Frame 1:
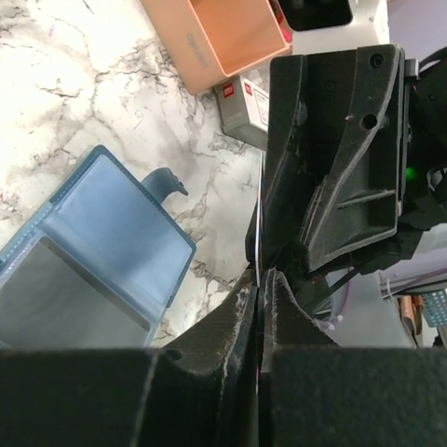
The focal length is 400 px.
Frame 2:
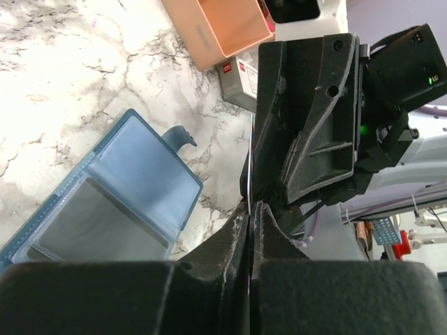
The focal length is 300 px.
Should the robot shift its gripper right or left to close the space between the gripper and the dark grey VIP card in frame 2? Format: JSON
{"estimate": "left"}
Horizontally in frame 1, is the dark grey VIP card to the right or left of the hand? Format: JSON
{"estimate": "left"}
